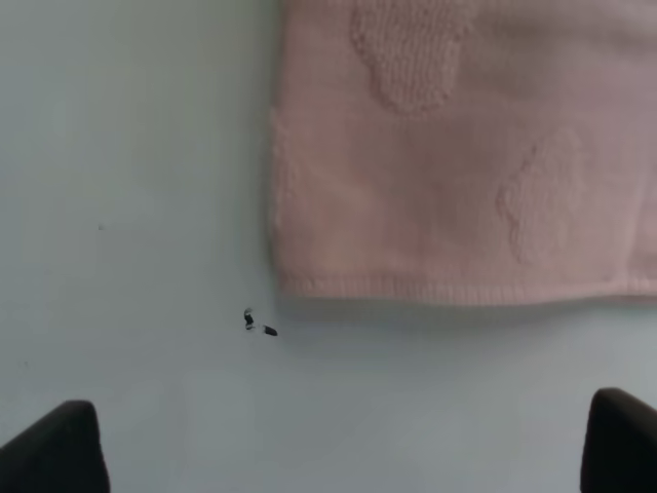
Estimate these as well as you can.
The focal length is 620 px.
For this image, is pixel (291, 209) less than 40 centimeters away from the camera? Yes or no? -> yes
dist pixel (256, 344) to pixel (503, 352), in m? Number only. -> 0.082
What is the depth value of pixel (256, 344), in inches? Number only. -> 7.9
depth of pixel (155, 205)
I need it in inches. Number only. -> 7.4
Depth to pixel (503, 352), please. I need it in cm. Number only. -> 20.8
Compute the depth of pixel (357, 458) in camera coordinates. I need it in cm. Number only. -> 21.4
